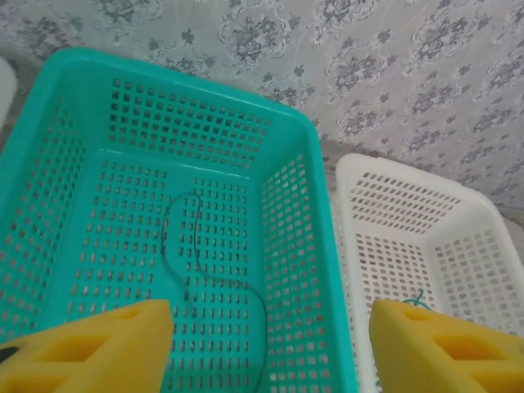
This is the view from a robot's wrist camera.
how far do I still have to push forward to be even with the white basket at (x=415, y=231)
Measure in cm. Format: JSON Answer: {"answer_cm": 34.1}
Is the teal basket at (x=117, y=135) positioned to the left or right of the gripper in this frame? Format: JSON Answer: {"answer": "left"}
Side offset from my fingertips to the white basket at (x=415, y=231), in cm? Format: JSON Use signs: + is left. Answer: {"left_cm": -21.7}
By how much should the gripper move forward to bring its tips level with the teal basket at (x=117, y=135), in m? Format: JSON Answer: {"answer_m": 0.271}
